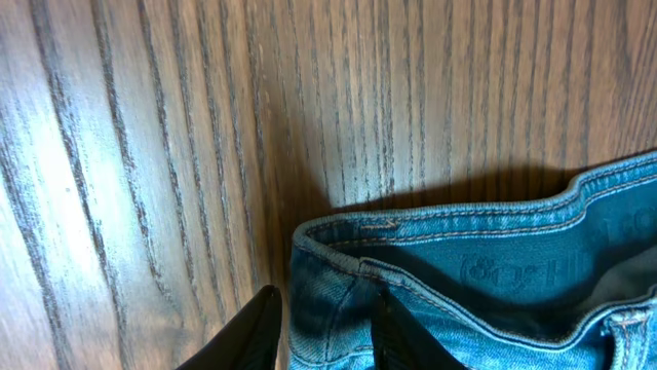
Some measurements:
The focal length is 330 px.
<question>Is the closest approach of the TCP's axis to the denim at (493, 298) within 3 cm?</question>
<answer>Nope</answer>
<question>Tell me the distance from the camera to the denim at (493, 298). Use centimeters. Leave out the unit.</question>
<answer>11.1</answer>
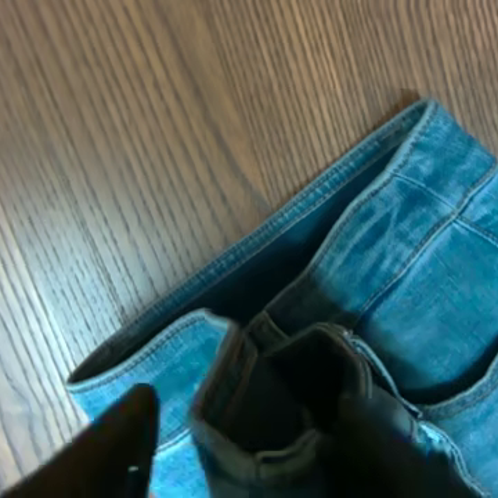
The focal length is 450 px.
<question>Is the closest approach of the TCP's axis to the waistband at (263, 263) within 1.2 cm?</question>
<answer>Nope</answer>
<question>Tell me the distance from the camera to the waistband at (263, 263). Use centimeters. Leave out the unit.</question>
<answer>20.8</answer>
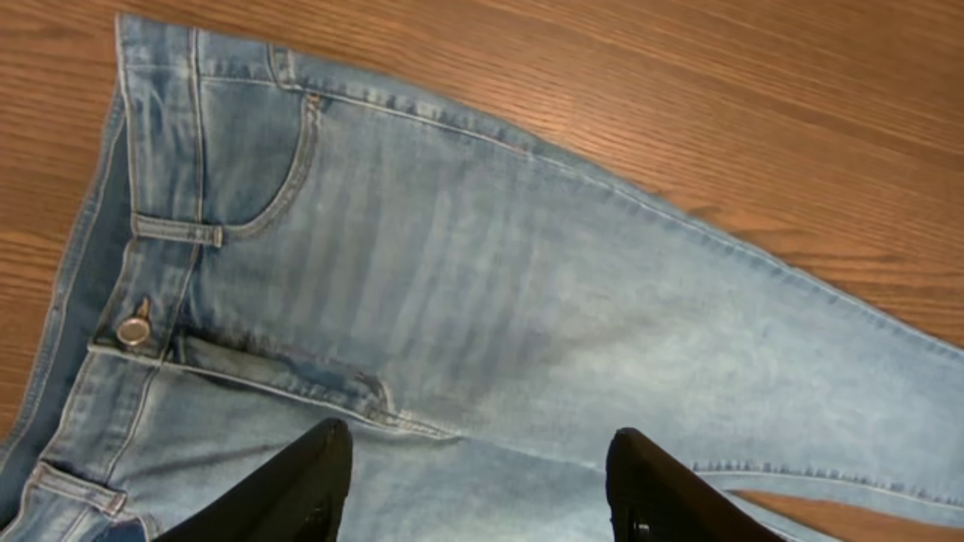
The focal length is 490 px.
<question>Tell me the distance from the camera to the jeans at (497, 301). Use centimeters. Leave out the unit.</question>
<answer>35.5</answer>
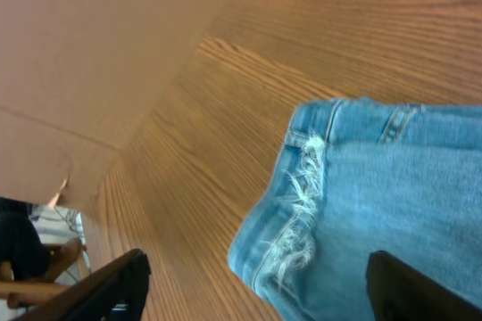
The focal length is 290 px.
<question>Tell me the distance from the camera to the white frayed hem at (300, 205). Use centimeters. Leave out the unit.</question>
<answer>24.1</answer>
